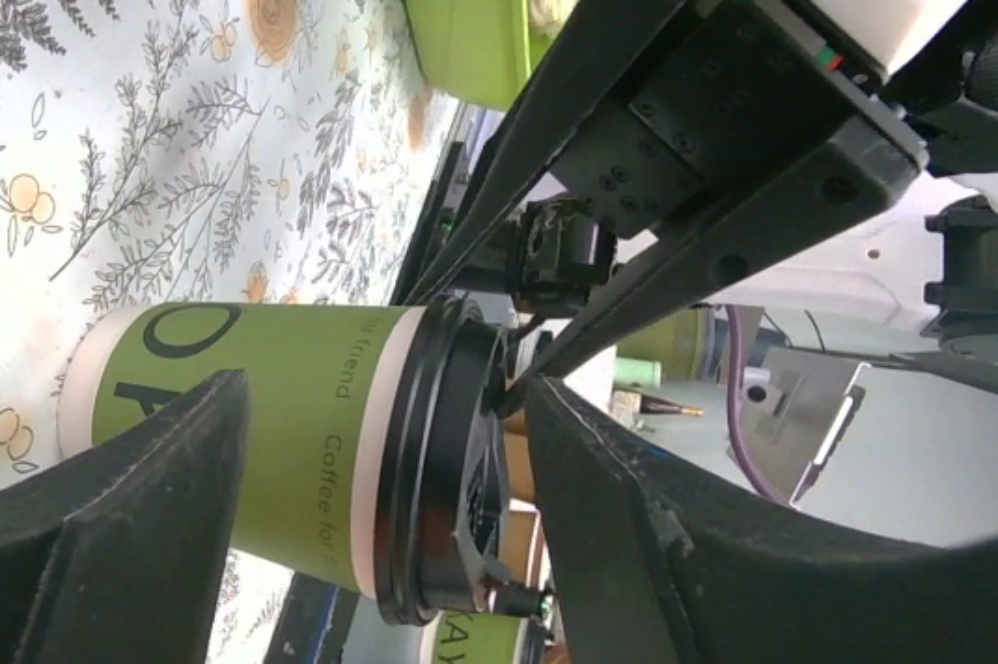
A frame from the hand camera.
Estimate the left/right move needed to align the gripper with the cup at (374, 495). Roughly is fine.
Answer:
3 mm left.
